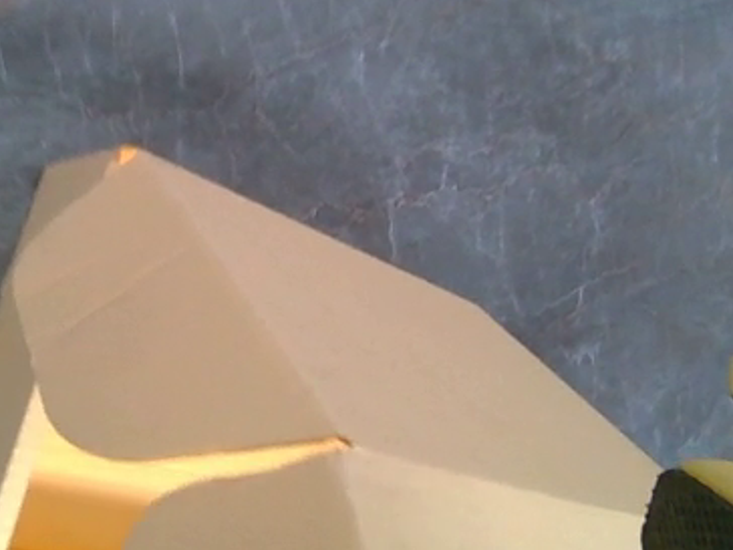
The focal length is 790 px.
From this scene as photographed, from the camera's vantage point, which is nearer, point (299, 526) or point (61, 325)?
point (299, 526)

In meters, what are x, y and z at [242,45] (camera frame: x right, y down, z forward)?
(-0.040, -0.075, 0.251)

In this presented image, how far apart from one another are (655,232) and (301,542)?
39.4 cm

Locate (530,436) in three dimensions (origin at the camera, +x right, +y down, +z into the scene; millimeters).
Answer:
(33, 33, 174)

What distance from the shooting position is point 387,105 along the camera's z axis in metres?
0.300

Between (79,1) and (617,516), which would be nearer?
(617,516)

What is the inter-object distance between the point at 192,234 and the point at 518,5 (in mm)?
257

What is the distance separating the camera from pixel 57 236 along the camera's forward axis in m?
0.161

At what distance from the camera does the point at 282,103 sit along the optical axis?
264mm

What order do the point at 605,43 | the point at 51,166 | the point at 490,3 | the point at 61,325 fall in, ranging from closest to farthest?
the point at 61,325 → the point at 51,166 → the point at 490,3 → the point at 605,43

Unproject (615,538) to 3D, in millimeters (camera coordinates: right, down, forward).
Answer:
(44, 47, 155)

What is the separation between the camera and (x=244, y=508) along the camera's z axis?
0.348 ft

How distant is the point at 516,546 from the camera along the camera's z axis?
0.425 ft

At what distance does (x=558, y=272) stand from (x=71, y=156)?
249 mm

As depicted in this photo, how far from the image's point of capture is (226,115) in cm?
24.8

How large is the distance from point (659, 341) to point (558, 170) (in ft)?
0.442

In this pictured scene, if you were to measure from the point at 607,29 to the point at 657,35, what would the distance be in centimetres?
5.5

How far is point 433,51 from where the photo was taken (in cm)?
31.8

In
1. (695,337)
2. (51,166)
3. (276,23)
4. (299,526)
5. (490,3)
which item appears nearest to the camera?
(299,526)

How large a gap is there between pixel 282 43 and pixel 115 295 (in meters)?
0.146

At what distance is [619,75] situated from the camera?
423 millimetres

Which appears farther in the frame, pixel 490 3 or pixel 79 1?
pixel 490 3

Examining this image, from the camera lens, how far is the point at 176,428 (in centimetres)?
11.8
